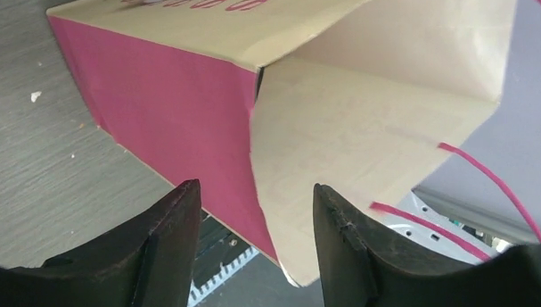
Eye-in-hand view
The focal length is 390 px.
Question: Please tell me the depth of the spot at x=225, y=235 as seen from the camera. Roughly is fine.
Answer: Close to 0.51 m.

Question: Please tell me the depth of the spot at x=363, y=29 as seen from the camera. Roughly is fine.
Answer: Close to 0.33 m.

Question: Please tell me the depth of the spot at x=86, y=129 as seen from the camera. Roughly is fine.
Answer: Close to 0.35 m.

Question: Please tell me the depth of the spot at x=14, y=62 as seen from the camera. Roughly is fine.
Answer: Close to 0.30 m.

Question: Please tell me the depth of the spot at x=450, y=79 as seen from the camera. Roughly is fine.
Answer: Close to 0.30 m.

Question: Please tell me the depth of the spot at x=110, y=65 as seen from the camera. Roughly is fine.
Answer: Close to 0.23 m.

